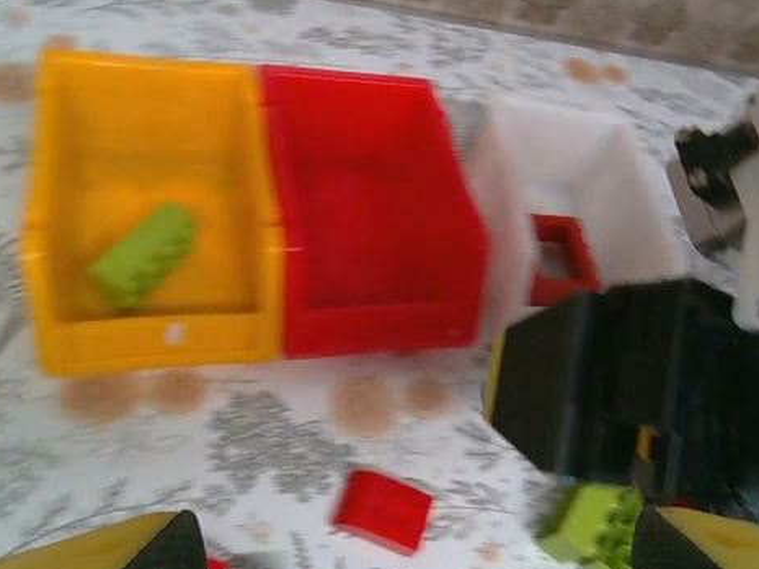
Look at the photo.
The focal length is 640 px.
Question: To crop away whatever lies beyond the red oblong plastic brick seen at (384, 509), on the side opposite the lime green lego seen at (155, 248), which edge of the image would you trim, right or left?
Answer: Right

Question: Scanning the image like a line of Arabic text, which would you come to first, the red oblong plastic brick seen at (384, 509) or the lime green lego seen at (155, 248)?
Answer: The red oblong plastic brick

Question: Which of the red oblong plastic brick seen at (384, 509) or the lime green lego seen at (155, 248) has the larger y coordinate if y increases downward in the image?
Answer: The red oblong plastic brick

